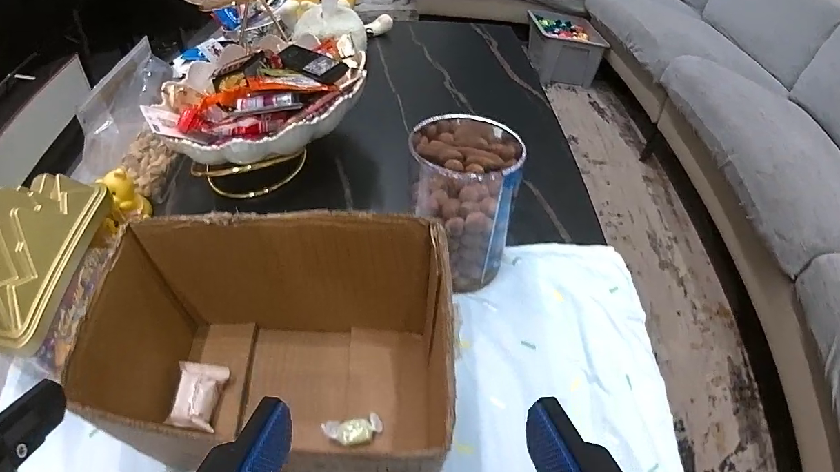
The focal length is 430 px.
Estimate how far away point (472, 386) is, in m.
0.35
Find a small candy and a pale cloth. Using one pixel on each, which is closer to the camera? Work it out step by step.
Small candy: at (353, 428), depth ≈ 31.7 cm
Pale cloth: at (555, 365), depth ≈ 36.4 cm
Compare the depths: 31.7 < 36.4
Answer: small candy
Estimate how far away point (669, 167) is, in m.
1.17
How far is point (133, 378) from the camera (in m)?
0.27
